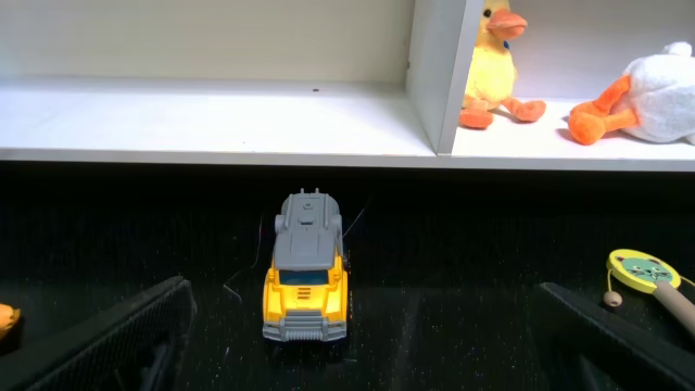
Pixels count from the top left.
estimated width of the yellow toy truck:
0.052 m
